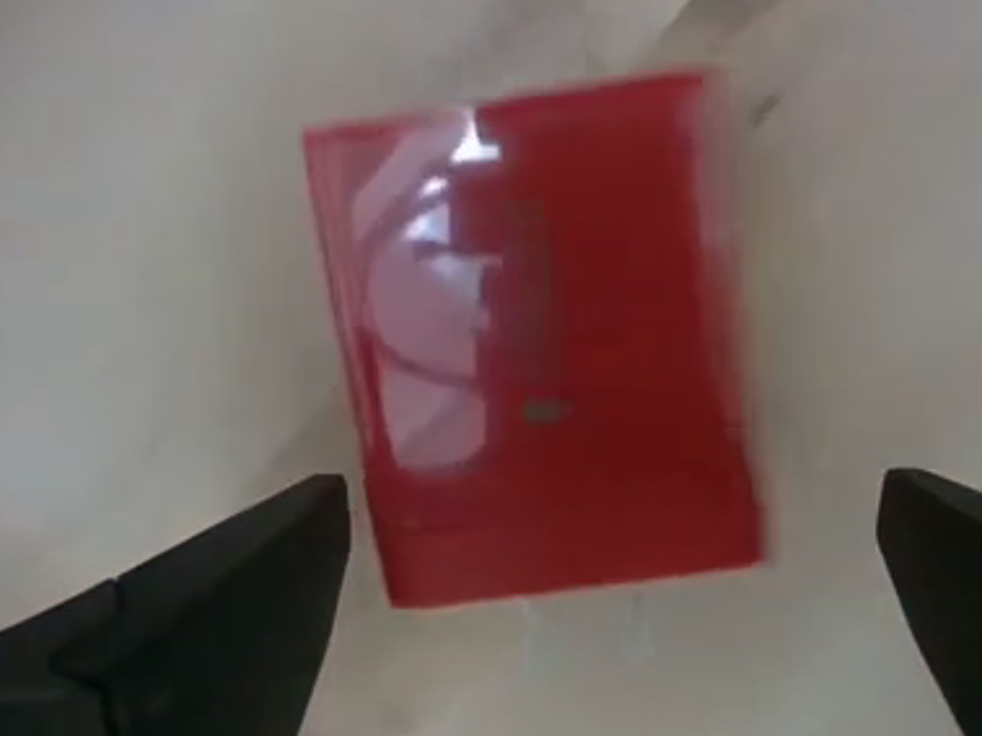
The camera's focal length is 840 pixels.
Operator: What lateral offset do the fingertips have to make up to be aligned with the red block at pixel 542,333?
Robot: left: 1.1 cm
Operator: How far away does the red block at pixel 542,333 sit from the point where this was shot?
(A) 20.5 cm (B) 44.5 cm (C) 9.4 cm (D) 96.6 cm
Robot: C
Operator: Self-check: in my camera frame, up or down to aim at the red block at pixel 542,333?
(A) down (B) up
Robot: B
